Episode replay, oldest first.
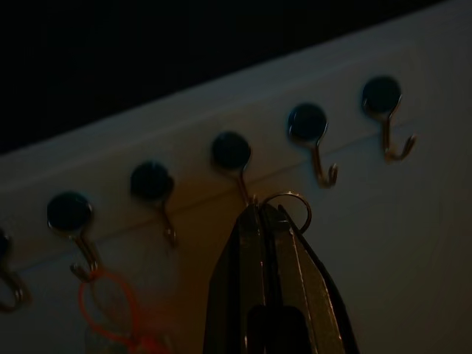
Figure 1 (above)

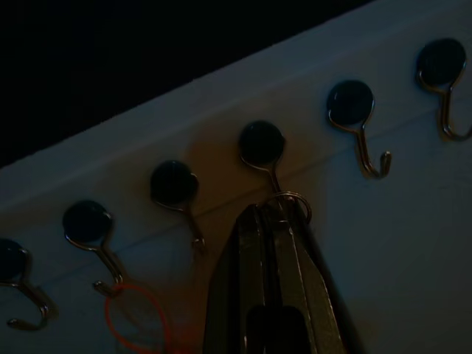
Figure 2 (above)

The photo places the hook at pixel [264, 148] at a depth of 4.7 in.
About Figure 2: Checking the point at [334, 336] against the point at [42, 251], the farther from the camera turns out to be the point at [42, 251].
